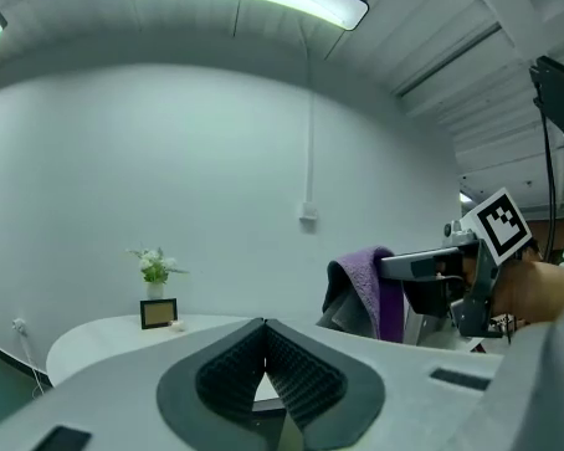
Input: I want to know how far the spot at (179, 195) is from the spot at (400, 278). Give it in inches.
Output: Roughly 36 in in a straight line.
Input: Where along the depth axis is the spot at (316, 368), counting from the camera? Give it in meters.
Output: Close to 0.06 m.
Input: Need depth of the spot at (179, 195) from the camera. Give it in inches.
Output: I'd say 33 in.
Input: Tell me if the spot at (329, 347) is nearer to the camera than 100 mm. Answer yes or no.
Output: yes
